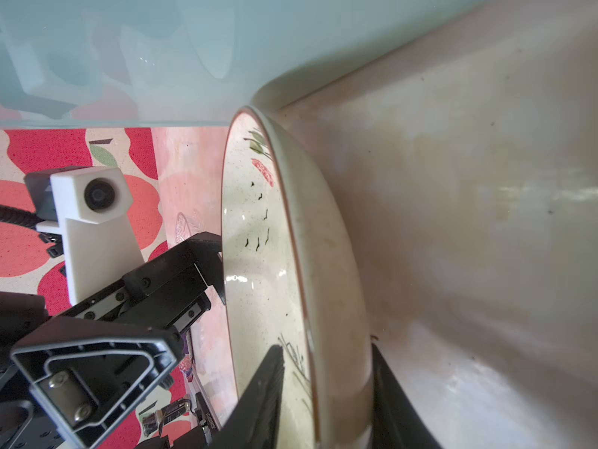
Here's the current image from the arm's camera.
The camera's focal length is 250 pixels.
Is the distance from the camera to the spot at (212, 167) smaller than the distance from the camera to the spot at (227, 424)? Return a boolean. false
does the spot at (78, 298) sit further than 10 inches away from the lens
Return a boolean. false
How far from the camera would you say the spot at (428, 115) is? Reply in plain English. Roughly 3.2 inches.
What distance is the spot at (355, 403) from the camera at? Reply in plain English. 2.6 inches, roughly.
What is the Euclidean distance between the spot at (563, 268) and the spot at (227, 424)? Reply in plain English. Somewhere around 3.7 inches.
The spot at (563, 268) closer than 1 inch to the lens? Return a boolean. false
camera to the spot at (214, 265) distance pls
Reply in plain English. Maybe 8.8 inches.
